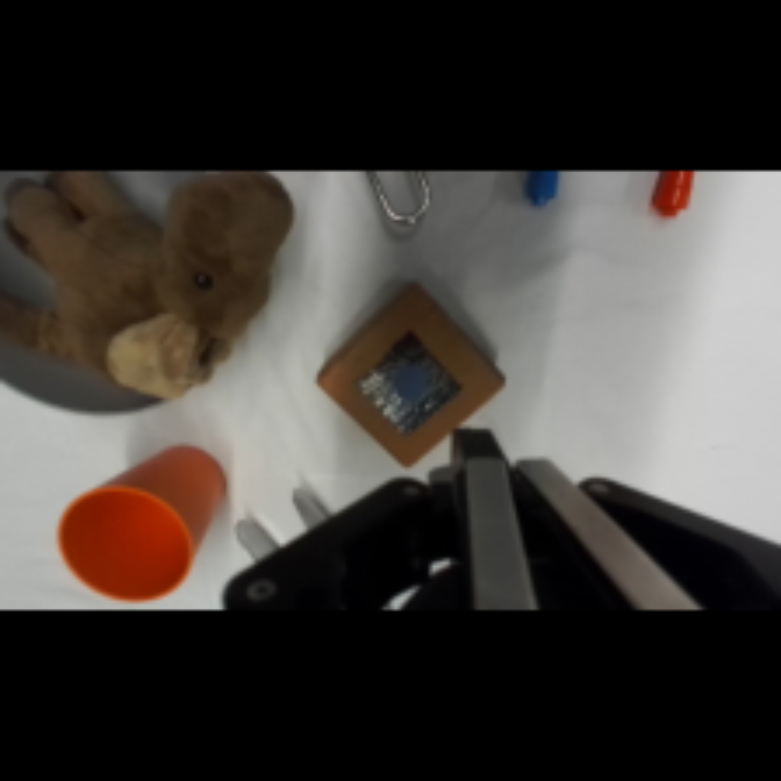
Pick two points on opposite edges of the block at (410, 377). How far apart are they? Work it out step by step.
Real span ≈ 8.8 cm
Opposite edges: (360, 424), (460, 332)
Span in the image = √((460 − 360)² + (424 − 332)²) = 136 px
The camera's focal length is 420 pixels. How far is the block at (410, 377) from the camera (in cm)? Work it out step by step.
Depth = focal length × real span ÷ span in the image = 420 × 8.8 ÷ 136 = 27.2 cm
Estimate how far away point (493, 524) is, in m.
0.090
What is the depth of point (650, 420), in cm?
31.7
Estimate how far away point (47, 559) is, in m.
0.348
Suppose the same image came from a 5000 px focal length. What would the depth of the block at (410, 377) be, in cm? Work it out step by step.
Depth = focal length × real span ÷ span in the image = 5000 × 8.8 ÷ 136 = 323.5 cm
